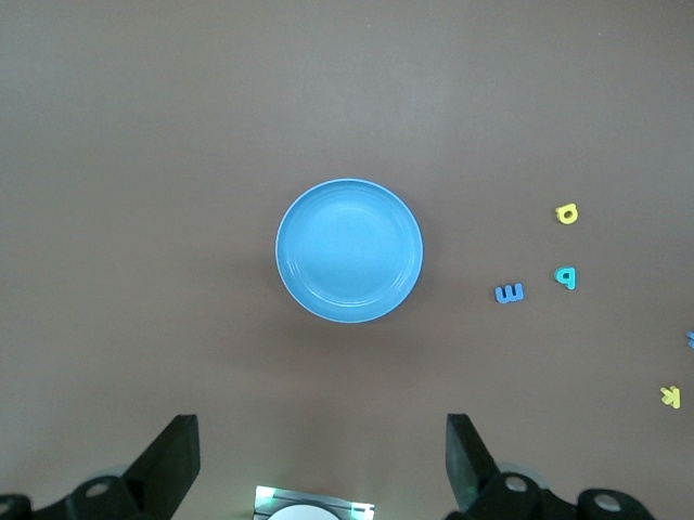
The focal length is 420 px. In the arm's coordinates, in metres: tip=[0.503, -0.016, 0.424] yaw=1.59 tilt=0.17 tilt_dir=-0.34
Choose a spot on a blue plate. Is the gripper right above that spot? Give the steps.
Blue plate: pixel (348, 249)
Spot straight below the gripper: (360, 233)
Offset right in the picture: about -0.016 m
Offset up in the picture: about -0.022 m
Picture right, in the arm's axes = (cos(yaw), sin(yaw)) = (cos(1.59), sin(1.59)) = (-0.019, 1.000)
Picture up, in the arm's axes = (-sin(yaw), cos(yaw)) = (-1.000, -0.019)
Move = offset right * picture right + offset up * picture up = -0.016 * (-0.019, 1.000) + (-0.022) * (-1.000, -0.019) = (0.022, -0.016) m
Target = tip + move = (0.503, -0.016) + (0.022, -0.016) = (0.525, -0.032) m
Distance to move = sqrt(0.022^2 + (-0.016)^2) = 0.027 m
Lined up (within 0.02 m)? 0.027 >= 0.02, so no
